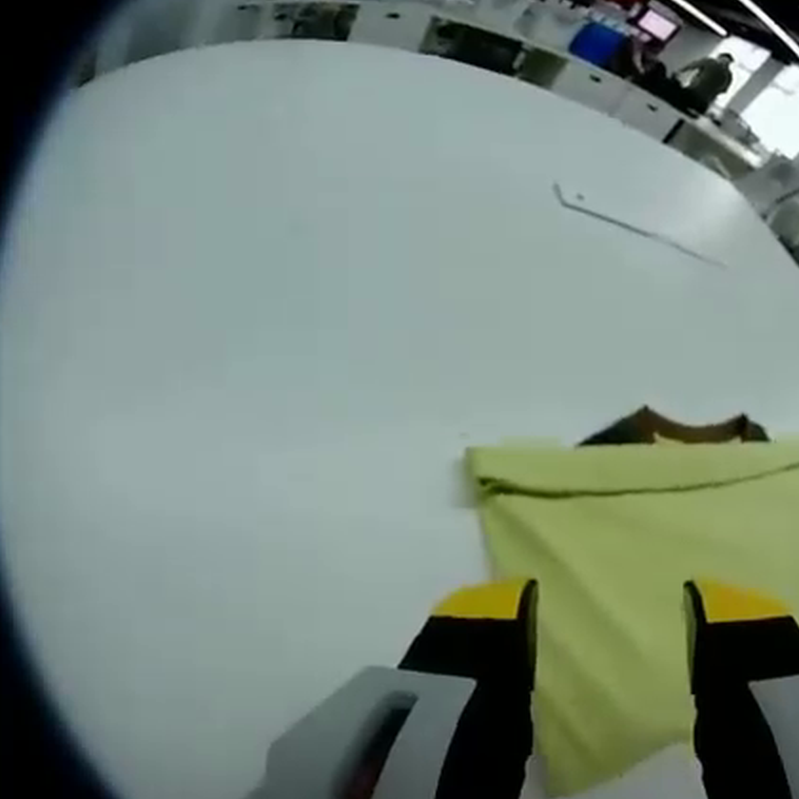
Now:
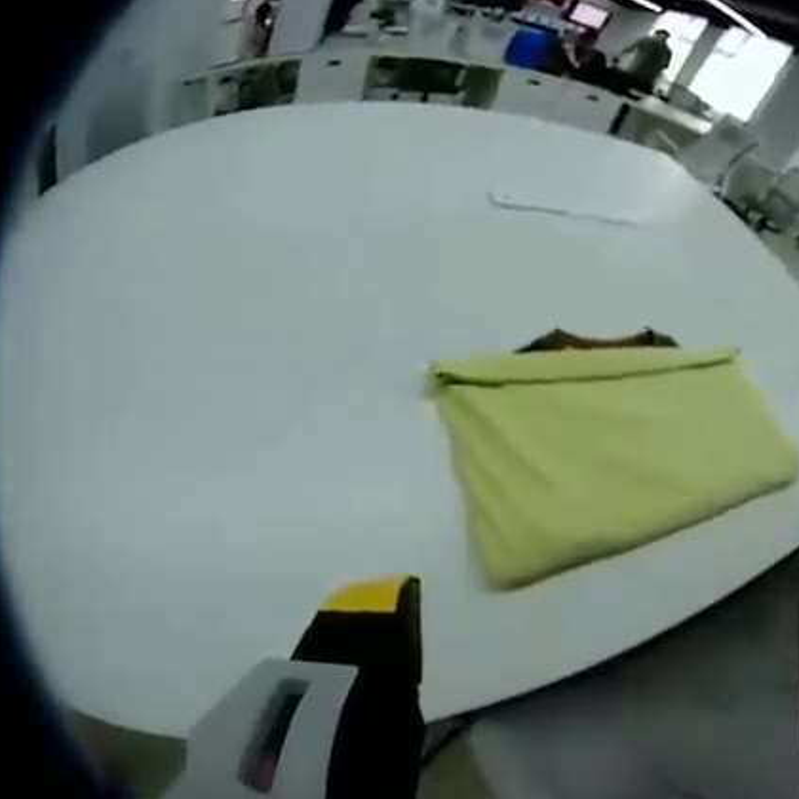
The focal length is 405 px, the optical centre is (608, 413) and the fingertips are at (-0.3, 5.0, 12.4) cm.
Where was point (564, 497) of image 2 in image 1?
[639, 652]
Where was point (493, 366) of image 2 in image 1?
[556, 468]
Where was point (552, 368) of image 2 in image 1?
[629, 473]
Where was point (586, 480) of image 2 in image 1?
[664, 626]
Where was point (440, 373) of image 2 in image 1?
[484, 478]
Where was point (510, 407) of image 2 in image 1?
[574, 527]
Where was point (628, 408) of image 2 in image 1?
[712, 525]
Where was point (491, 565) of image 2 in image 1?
[548, 758]
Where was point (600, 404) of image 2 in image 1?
[682, 521]
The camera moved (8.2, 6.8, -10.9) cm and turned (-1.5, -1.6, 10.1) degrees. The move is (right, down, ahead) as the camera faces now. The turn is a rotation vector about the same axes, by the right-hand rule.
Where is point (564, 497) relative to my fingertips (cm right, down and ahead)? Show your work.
Same point in image 1: (639, 652)
Lens distortion: too large to triangulate
Depth ≈ 29.4 cm
Right of the camera = (x − centre x) × depth ÷ focal length = (564 − 608) × 29.4 ÷ 405 = -3.2 cm
Down from the camera = (y − centre y) × depth ÷ focal length = (497 − 413) × 29.4 ÷ 405 = 6.1 cm
Offset = (right, down, depth) − fingertips = (-3.2, 6.1, 29.4) − (-0.3, 5.0, 12.4) = (-2.9, 1.1, 17.0) cm
Between the fingers? no
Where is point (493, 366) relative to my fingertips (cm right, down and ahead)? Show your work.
Same point in image 1: (556, 468)
Lens distortion: small
With the camera's turn undone = (556, 468) rotated by (1.5, 1.6, -10.1) degrees = (577, 464)
Parallax in y = 464 − 366 = 98 px
Pixels from centre = 464 − 413 = 51 px
Depth = (focal length × move down − pixels from centre × move ahead) ÷ parallax = (405 × 6.8 − 51 × (-10.9)) ÷ 98 = (2754 − (-555.9)) ÷ 98 = 3309.9 ÷ 98 = 33.8 cm
Right of the camera ≈ -9.9 cm
Down from the camera ≈ -4.1 cm
Offset = (right, down, depth) − fingertips = (-9.9, -4.1, 33.8) − (-0.3, 5.0, 12.4) = (-9.6, -9.1, 21.4) cm
Between the fingers? no
